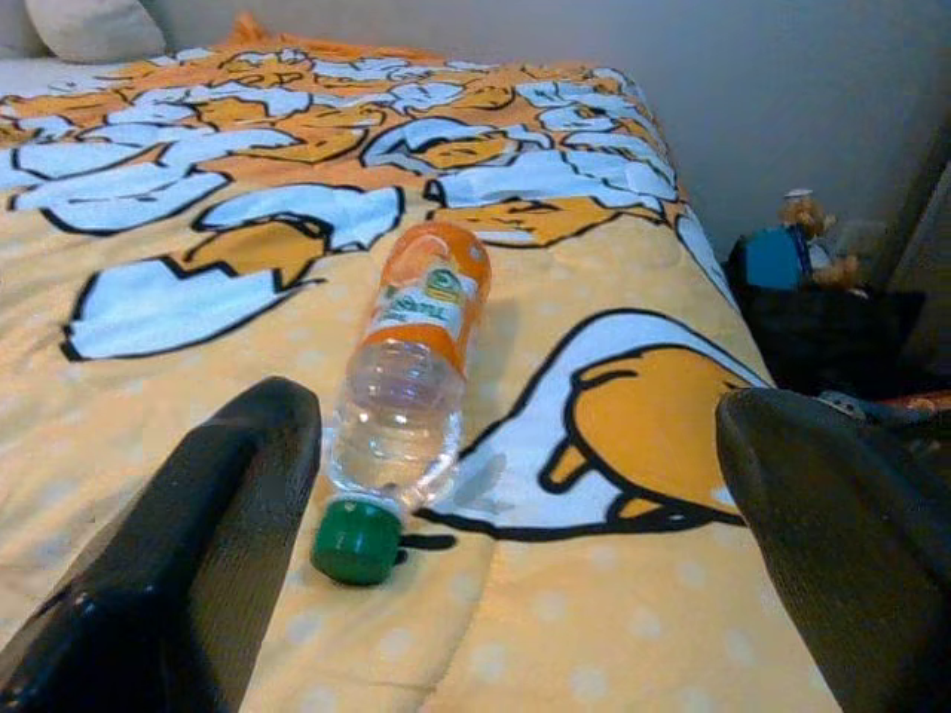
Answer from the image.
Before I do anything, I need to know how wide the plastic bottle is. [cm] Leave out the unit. 5.3
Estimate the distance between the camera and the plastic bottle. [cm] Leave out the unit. 24.7
